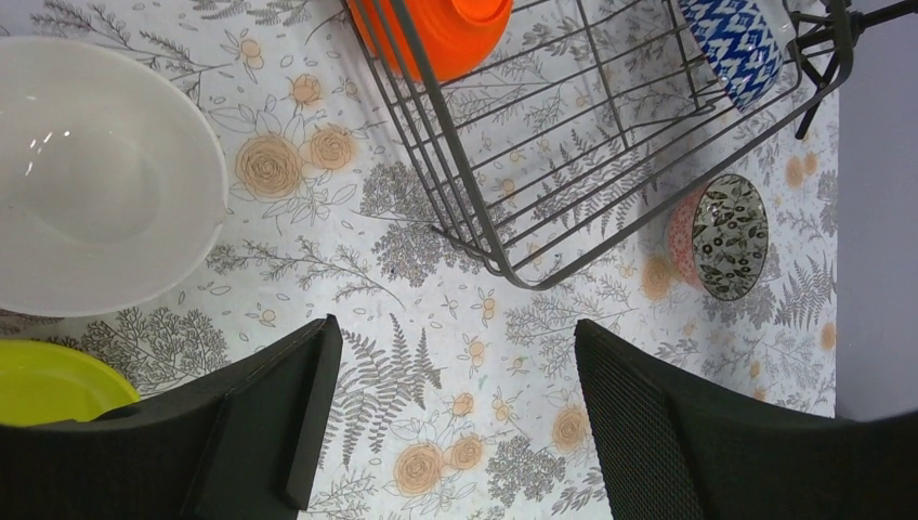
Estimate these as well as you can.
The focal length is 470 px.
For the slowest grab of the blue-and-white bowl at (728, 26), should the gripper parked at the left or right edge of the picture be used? left
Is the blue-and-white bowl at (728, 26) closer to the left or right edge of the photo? right
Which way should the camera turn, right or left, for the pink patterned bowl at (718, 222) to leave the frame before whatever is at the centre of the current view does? left
